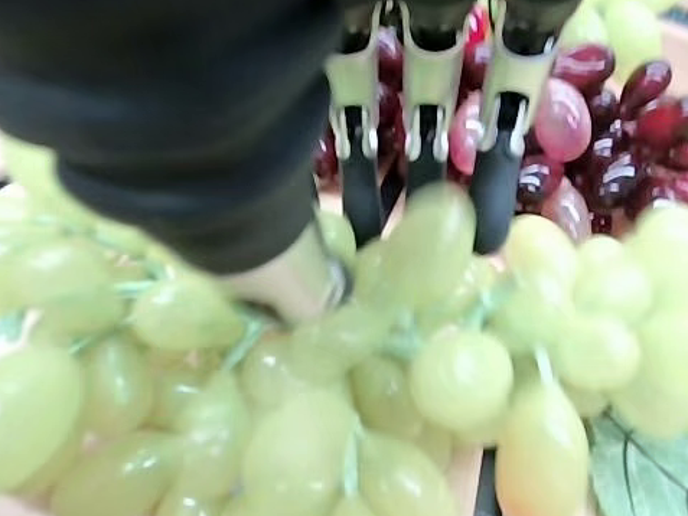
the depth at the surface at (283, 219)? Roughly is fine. About 74 millimetres.
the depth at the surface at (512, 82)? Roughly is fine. About 111 millimetres.
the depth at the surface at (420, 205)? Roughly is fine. About 120 millimetres.
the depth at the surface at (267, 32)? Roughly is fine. About 50 millimetres.
